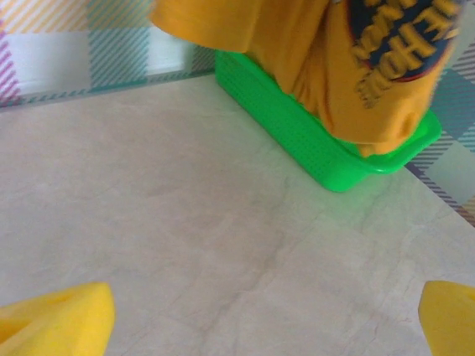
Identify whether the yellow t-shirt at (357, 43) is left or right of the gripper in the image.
right
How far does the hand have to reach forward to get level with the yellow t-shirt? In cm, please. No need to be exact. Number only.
27
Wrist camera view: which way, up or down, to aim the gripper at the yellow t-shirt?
up
